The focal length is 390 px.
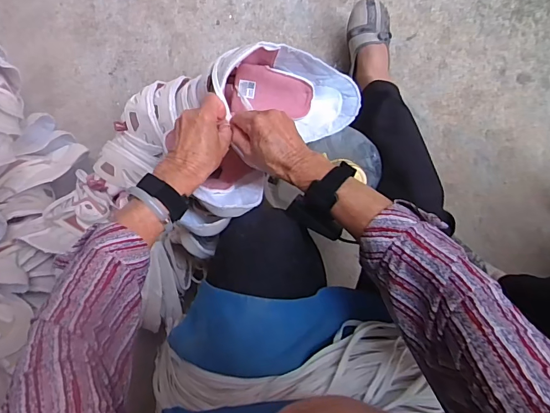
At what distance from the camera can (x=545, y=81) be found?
0.945m

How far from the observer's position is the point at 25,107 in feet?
2.423

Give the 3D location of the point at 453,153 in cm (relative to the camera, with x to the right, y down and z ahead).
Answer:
(39.7, -12.4, 92.1)

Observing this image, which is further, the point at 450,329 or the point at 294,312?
the point at 294,312

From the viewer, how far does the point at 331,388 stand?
0.461m

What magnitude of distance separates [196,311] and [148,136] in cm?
30.3

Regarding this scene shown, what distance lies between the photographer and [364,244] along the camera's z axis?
440mm

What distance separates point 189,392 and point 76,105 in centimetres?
59.9

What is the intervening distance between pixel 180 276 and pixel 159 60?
1.477 feet

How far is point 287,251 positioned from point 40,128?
574 millimetres

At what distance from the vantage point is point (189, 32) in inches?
31.12

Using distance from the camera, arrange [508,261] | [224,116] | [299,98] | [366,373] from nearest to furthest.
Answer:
[366,373] → [224,116] → [299,98] → [508,261]

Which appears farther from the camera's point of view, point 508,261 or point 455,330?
point 508,261

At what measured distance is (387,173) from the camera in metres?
0.654

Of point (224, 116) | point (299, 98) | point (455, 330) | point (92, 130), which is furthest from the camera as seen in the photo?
point (92, 130)

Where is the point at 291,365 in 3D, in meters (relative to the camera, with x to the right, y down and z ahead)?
(0.016, 0.185, 0.488)

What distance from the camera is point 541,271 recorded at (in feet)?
3.062

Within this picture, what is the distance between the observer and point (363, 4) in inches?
29.60

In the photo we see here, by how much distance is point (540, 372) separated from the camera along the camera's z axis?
0.313 m

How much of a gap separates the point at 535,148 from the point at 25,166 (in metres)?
1.085

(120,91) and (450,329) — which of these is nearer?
(450,329)

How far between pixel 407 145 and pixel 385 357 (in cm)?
33.2

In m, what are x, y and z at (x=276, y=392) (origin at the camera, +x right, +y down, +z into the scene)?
(-0.001, 0.206, 0.468)
